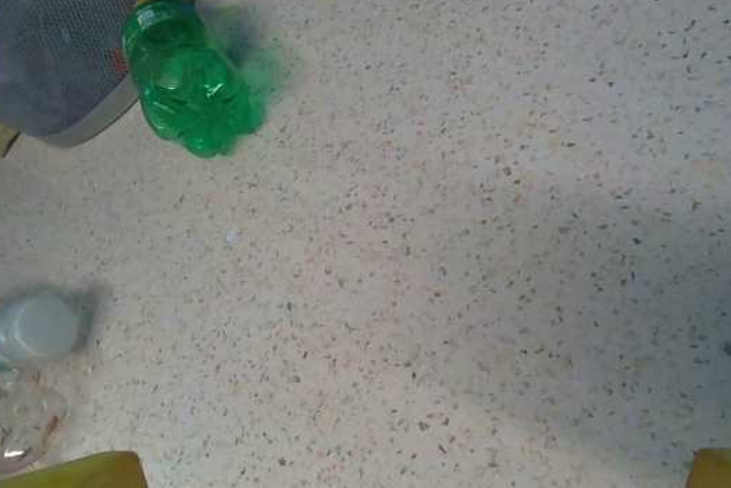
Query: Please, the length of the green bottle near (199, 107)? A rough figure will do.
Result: Approx. 11 cm.
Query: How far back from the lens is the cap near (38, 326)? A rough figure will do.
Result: Approx. 32 cm.
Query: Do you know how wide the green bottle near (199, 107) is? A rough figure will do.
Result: Approx. 6 cm.
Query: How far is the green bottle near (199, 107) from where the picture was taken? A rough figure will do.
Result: Approx. 31 cm.
